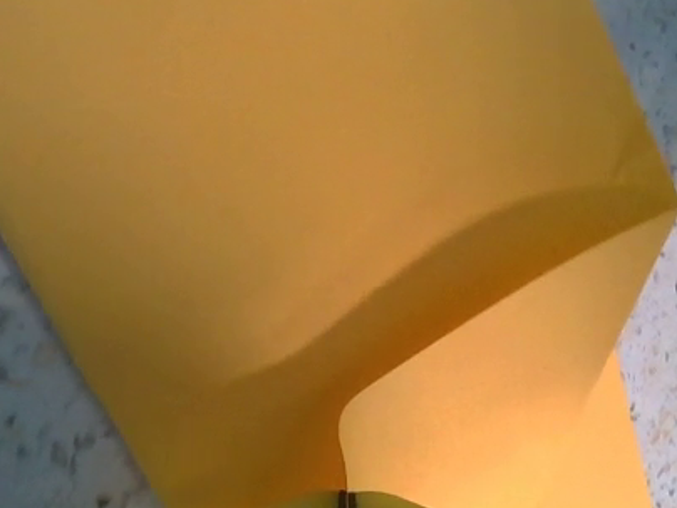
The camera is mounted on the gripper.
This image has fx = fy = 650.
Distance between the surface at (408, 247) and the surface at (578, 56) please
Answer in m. Around 0.055m, point to point.
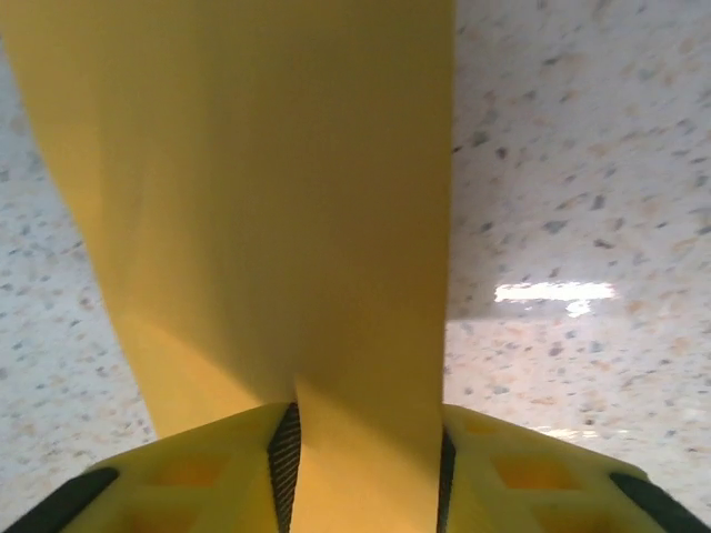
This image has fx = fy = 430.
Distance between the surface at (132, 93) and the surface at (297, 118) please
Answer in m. Around 0.036m, point to point.
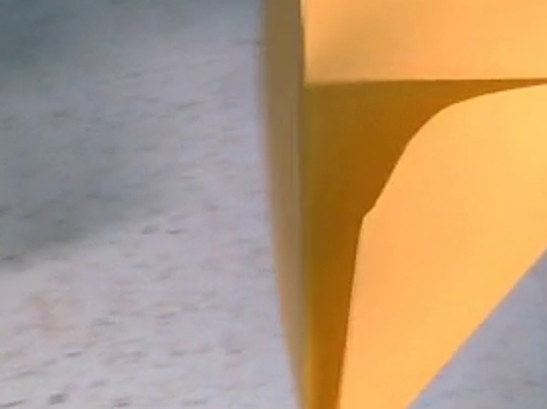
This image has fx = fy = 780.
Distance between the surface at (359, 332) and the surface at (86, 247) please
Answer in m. Around 0.162m, point to point.
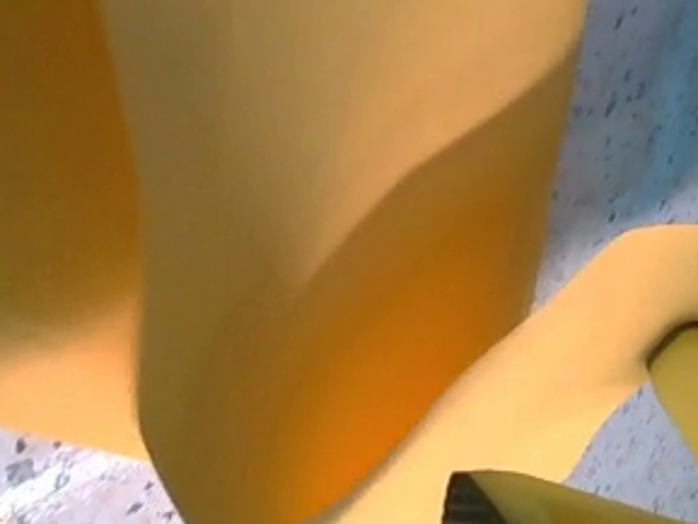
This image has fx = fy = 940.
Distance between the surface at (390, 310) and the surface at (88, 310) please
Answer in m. Around 0.053m, point to point.
